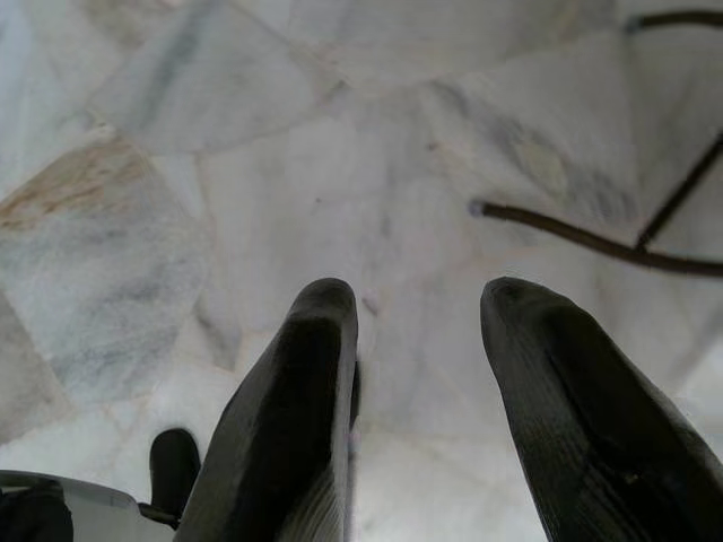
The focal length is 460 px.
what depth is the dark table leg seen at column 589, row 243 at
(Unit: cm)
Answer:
Around 58.0 cm.
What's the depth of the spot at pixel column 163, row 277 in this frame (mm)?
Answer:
Roughly 721 mm from the viewpoint.
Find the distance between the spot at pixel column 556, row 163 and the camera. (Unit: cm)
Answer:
It's 75.9 cm away.
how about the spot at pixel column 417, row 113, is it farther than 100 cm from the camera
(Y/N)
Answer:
N
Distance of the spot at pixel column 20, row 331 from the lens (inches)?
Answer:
I'd estimate 28.4 in.
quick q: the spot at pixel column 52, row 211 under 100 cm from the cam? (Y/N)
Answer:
Y
